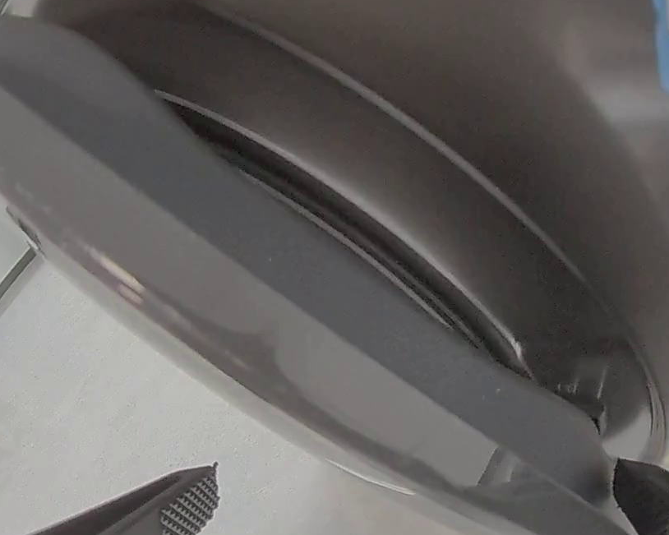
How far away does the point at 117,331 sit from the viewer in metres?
1.46

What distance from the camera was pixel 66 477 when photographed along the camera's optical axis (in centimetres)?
109.3

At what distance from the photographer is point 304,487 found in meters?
0.71

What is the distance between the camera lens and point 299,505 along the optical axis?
0.69m

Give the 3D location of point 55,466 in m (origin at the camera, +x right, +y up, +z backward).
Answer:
(-0.877, -0.606, -1.160)

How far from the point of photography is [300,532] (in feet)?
2.14

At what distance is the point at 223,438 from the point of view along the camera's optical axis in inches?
34.87

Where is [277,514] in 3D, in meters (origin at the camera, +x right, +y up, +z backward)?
(-0.110, -0.431, -0.696)

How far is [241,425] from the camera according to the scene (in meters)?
0.88

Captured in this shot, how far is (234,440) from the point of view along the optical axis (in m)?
0.87

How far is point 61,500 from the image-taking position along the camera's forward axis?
40.97 inches
